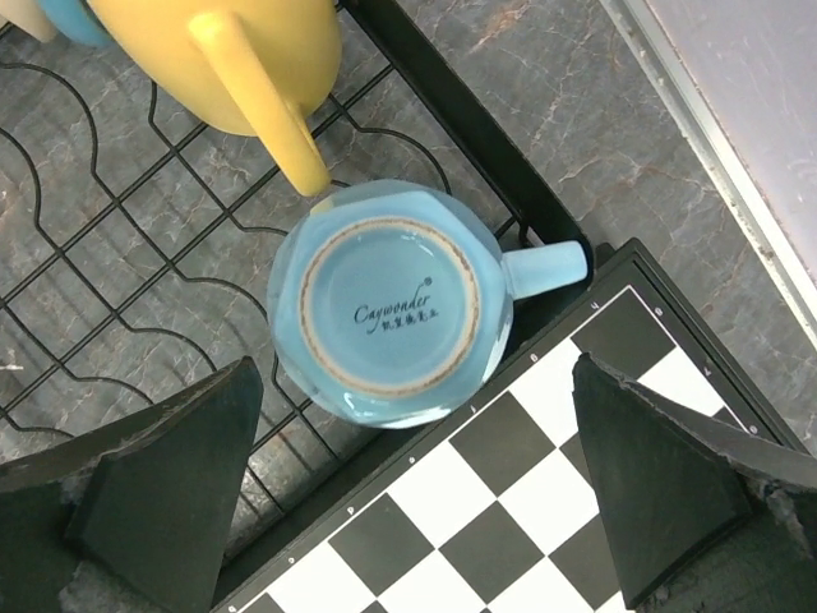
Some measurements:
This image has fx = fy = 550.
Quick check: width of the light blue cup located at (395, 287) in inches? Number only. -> 2.5
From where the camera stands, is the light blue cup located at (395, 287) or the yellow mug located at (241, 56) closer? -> light blue cup
